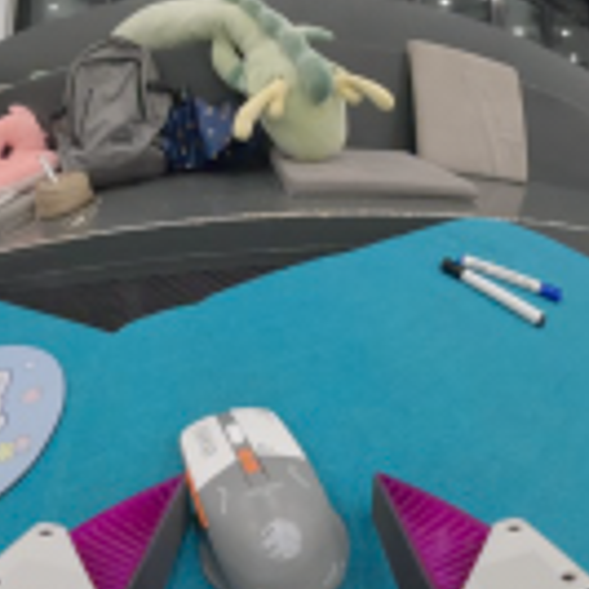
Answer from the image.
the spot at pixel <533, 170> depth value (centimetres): 129.1
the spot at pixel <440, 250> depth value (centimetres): 52.8
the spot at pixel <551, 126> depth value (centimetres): 121.4
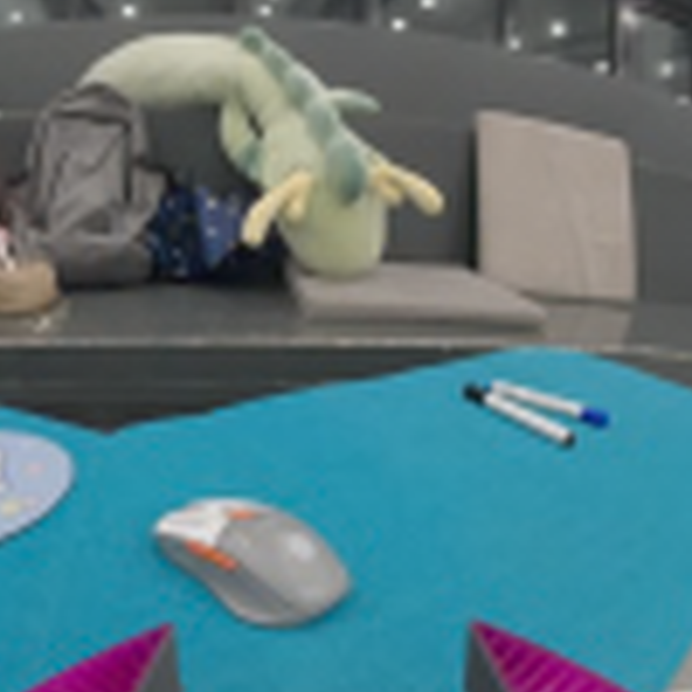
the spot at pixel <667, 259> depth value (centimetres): 162.9
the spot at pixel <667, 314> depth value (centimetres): 143.0
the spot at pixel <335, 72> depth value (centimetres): 186.7
